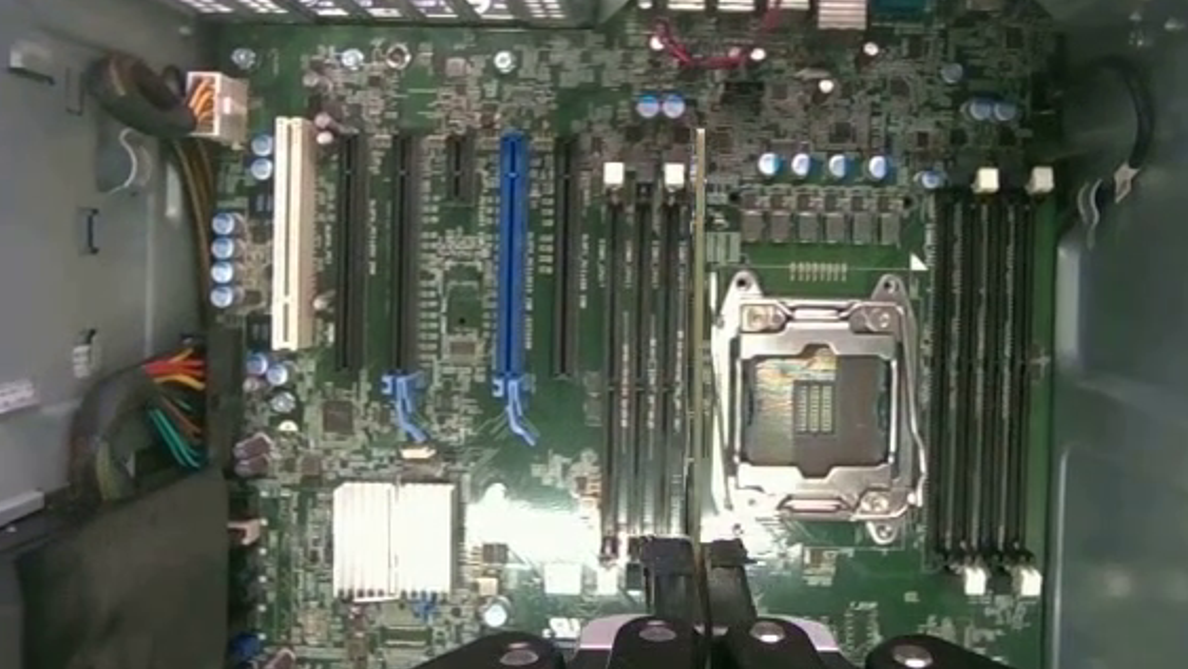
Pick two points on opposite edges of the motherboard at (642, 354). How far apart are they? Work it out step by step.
Physical span ≈ 30.8 cm
Edge pixels: (247, 376), (1050, 332)
Span in pixels = √((1050 - 247)² + (376 - 332)²) = 804 px
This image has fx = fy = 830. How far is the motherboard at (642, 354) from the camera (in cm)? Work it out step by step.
Distance = focal length × physical span / span in pixels = 830 × 30.8 / 804 = 31.8 cm
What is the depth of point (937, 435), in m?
0.317
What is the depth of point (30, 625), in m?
0.206
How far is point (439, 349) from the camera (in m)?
0.320
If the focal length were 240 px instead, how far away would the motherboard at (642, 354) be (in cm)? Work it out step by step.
Distance = focal length × physical span / span in pixels = 240 × 30.8 / 804 = 9.2 cm
